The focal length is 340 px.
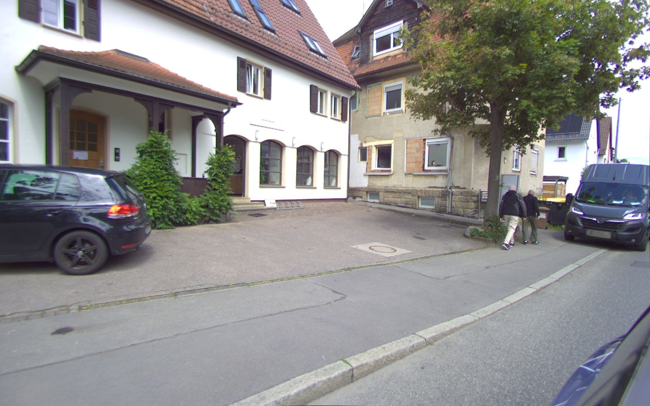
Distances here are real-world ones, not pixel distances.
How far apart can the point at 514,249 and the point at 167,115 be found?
10.5 meters

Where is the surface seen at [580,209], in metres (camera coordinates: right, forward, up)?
(8.54, 11.03, -0.33)

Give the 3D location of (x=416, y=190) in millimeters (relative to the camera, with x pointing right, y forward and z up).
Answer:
(5152, 17968, 436)

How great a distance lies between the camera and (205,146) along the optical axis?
11.0 m

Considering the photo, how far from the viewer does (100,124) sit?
886 centimetres

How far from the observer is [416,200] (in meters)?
18.0

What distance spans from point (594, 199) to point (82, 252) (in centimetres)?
1383

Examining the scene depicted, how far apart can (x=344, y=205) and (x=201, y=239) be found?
29.2ft

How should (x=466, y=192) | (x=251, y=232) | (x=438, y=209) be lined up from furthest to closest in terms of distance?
(x=438, y=209)
(x=466, y=192)
(x=251, y=232)

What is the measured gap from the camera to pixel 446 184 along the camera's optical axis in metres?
16.8

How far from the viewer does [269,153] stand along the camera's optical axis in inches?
527

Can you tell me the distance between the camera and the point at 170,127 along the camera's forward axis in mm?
10114

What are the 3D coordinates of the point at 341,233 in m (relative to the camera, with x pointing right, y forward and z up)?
(0.60, 9.46, -0.93)

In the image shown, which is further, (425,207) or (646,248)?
(425,207)

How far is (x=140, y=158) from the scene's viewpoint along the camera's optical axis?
7990mm

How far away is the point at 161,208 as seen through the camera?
318 inches

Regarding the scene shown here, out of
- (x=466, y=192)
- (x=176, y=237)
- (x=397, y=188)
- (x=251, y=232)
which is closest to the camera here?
(x=176, y=237)

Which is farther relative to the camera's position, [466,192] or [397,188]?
[397,188]

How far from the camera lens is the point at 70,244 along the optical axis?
471cm

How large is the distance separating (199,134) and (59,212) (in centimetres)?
663

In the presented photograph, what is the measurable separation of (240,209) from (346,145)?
773 centimetres

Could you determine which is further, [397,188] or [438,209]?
[397,188]

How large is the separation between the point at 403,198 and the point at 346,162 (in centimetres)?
393
